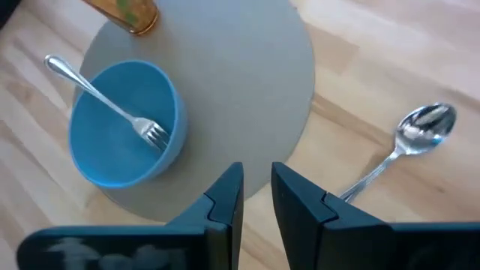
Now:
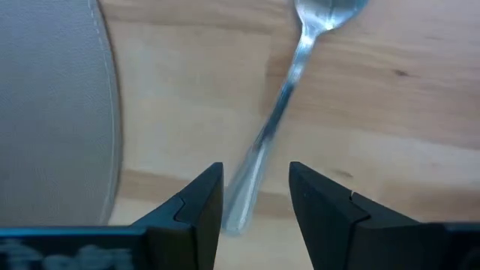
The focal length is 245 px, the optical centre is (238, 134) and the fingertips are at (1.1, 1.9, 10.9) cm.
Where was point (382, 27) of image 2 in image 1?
[436, 165]
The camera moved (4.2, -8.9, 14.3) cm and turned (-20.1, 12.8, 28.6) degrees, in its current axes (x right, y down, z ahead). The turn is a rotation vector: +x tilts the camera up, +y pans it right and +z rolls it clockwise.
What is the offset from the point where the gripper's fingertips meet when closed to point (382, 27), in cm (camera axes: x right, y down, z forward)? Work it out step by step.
Same point in image 1: (436, 165)
Lens distortion: small
Without the rotation = (436, 165) rotated by (20.1, -12.8, -28.6) degrees = (342, 2)
Parallax in x = 342 − 382 = -40 px
Pixels from centre = 342 − 238 = 104 px
Depth = (focal length × move right − pixels from centre × move ahead) / parallax = (245 × 4.2 − 104 × 14.3) / (-40) = (1029 − 1487.2) / (-40) = -458.2 / (-40) = 11.5 cm
Right of the camera ≈ 6.9 cm
Down from the camera ≈ -5.1 cm
Offset = (right, down, depth) − fingertips = (6.9, -5.1, 11.5) − (1.1, 1.9, 10.9) = (5.8, -7.0, 0.6) cm
Would the fingertips close on that exact spot? no
